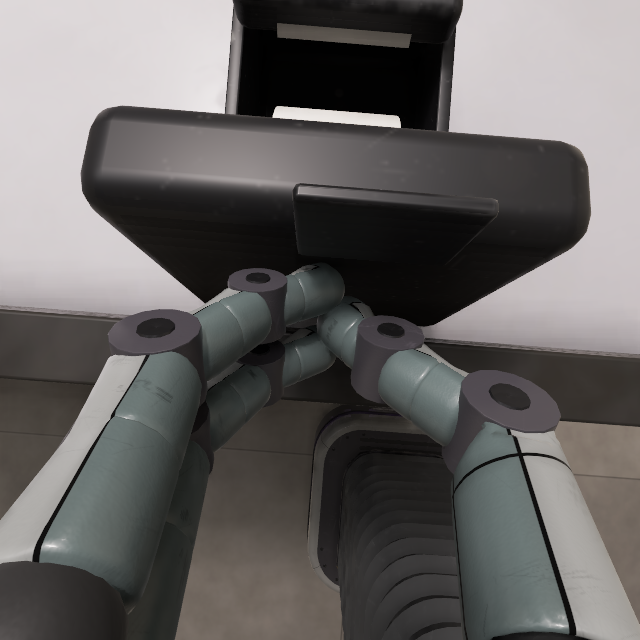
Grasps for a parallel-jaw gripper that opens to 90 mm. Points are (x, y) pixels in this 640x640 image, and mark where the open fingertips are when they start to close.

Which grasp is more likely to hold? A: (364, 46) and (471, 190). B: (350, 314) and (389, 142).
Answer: B

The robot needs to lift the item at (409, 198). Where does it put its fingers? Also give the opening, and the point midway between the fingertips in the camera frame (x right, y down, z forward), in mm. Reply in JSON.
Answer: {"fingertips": [[381, 279], [385, 170]], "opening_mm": 28, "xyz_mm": [15, -23, 92]}

